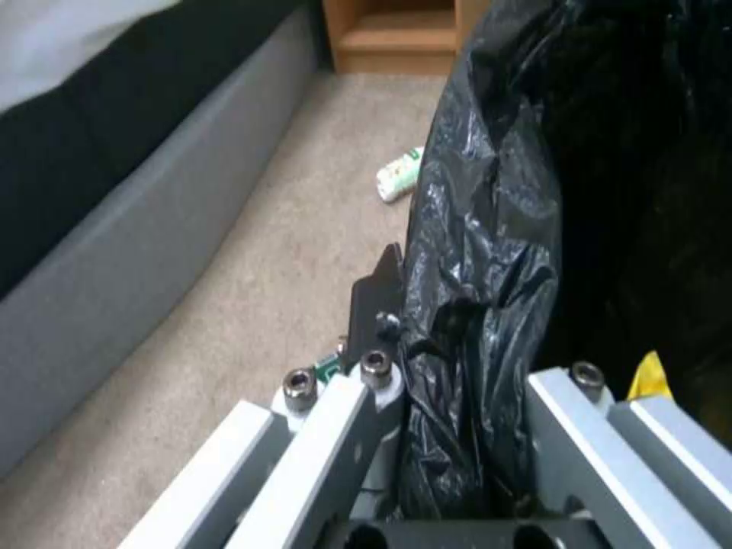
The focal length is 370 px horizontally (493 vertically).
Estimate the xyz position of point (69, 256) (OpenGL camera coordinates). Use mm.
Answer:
(-411, 22, -510)

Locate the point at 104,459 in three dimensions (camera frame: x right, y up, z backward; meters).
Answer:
(-0.358, -0.187, -0.505)

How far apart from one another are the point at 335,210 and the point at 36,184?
45.0 centimetres

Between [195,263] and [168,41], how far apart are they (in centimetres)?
28.5

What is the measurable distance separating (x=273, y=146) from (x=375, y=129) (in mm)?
248

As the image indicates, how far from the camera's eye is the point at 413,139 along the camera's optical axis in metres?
0.827

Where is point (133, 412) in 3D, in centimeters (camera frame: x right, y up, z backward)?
(-34.2, -14.9, -54.3)

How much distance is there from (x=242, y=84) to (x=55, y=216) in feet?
1.282

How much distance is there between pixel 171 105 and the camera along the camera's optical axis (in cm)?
63.6

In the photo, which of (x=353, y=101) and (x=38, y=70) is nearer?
(x=38, y=70)

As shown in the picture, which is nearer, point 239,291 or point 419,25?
point 239,291

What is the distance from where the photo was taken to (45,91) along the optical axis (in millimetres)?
458

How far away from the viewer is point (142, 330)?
62.0 cm

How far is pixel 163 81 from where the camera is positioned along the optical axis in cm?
61.6

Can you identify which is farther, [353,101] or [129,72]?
[353,101]

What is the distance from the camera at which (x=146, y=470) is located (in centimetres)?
48.4

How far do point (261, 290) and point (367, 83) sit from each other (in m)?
0.598

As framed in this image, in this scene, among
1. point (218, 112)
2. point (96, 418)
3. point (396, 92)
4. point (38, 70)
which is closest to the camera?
point (38, 70)

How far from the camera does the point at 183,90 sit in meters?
0.654

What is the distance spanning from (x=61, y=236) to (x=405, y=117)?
68.4 centimetres

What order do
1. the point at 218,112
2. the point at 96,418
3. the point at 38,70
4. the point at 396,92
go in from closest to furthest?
the point at 38,70
the point at 96,418
the point at 218,112
the point at 396,92

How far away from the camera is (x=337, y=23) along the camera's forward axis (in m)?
1.061

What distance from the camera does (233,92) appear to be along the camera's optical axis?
29.10 inches
